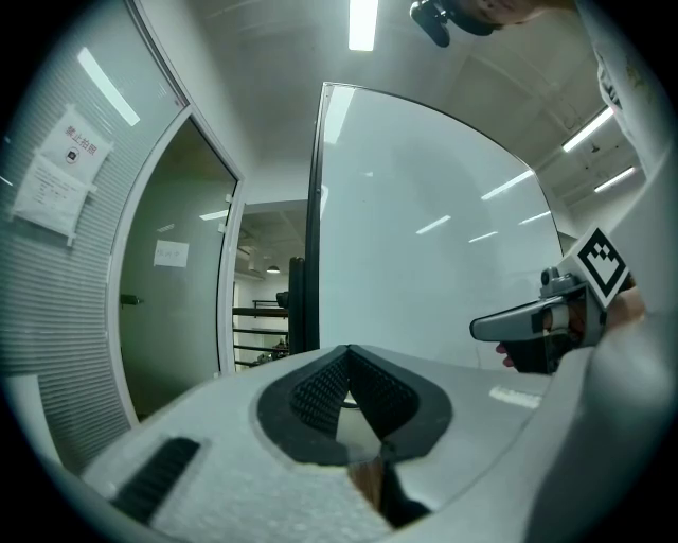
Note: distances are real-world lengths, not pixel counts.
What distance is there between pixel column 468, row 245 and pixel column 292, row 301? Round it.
Around 34 cm
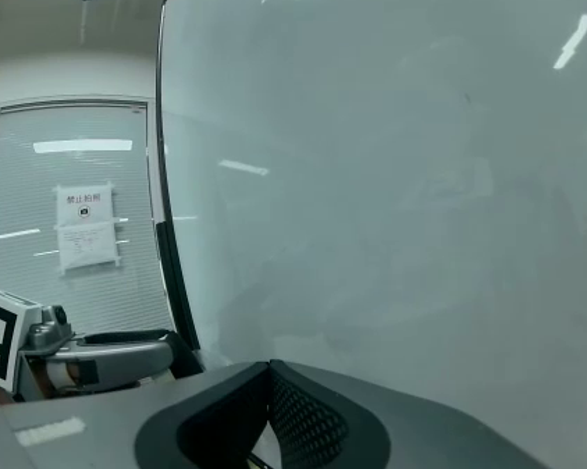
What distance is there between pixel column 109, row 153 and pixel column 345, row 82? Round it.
Around 152 cm
